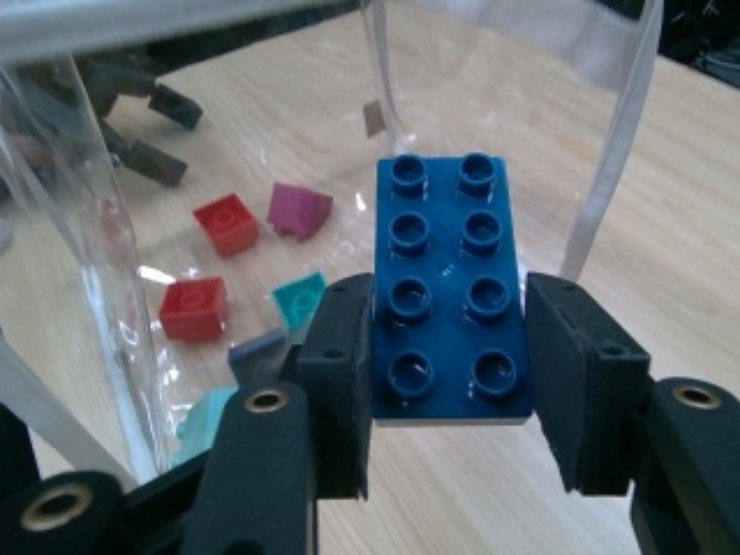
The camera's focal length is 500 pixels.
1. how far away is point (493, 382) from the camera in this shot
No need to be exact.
10 cm
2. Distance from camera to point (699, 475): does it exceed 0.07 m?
Nope
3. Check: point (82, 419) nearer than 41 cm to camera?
Yep
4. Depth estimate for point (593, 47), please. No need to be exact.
19 cm
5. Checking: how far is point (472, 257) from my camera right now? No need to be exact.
12 cm
